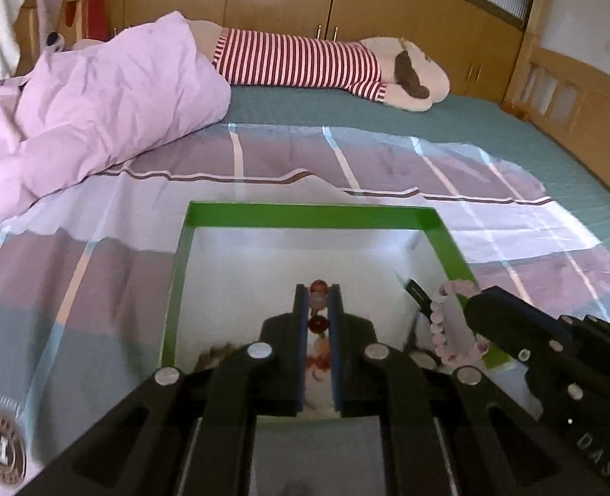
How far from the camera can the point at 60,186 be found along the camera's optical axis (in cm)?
34.0

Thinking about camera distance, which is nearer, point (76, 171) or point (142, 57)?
point (76, 171)

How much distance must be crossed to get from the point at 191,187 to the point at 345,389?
1.314ft

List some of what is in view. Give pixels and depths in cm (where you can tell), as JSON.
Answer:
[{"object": "green box", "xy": [315, 215], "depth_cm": 31.0}, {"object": "crumpled lilac pillow", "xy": [90, 111], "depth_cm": 34.7}, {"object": "striped bedsheet", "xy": [47, 278]}, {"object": "red-striped shirt", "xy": [329, 63], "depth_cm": 76.9}]

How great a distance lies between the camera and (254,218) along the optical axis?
0.999ft

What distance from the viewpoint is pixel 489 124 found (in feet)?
2.919

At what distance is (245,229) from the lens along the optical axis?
1.023 ft

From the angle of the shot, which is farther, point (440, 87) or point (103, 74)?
point (440, 87)

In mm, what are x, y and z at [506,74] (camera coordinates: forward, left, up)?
(1094, -1050, 868)

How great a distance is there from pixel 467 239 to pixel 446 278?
0.152 metres

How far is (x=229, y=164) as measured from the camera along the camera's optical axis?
46.5cm

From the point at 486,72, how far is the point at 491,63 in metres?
0.057

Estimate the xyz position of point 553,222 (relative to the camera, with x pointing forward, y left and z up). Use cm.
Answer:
(48.0, -53.4, 3.8)

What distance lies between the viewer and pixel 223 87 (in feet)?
1.706

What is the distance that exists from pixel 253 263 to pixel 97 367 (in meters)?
0.201

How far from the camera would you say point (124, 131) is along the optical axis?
389mm

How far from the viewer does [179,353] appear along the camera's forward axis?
0.708 ft

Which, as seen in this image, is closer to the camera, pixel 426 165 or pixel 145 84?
pixel 145 84
